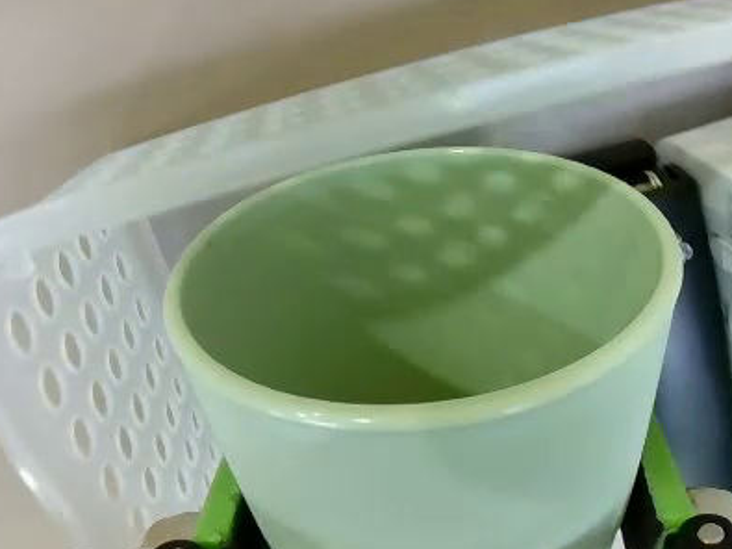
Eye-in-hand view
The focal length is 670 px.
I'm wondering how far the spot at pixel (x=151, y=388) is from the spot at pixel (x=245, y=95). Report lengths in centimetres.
Approximately 7.3cm.
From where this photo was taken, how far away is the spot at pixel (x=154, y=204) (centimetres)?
Approximately 8.8cm.
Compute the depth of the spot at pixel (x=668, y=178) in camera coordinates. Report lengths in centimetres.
Approximately 14.4cm.
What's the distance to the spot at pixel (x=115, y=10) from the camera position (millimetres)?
Approximately 144mm.
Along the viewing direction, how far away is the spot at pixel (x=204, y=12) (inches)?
Approximately 5.8in.
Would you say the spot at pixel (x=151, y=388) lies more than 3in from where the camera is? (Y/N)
Y.
